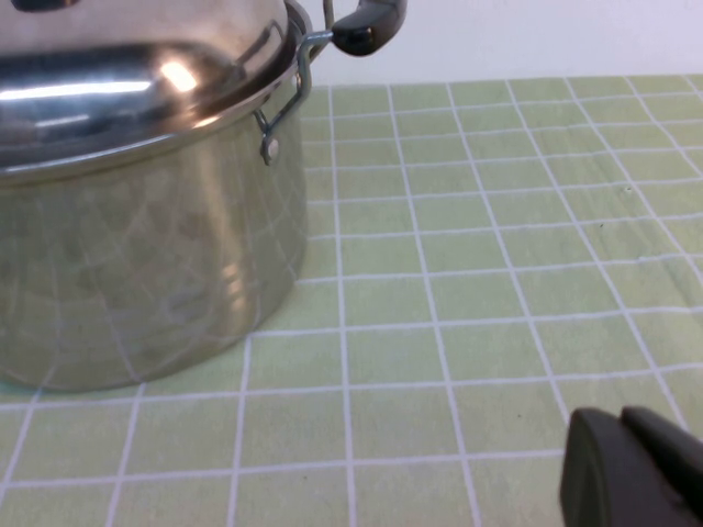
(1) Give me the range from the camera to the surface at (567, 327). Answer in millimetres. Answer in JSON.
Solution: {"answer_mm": 345}
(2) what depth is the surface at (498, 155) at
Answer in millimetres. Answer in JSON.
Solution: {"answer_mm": 465}
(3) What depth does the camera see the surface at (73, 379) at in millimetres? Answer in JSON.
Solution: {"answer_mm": 305}
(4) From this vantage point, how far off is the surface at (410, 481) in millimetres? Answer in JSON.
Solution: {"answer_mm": 281}
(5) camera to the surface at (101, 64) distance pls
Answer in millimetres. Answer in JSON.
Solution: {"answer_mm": 233}
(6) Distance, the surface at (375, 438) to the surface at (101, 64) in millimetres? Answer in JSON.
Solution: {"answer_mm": 186}
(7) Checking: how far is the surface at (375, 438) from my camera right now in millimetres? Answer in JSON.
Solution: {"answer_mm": 296}
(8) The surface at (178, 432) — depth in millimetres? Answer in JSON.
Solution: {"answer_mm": 298}
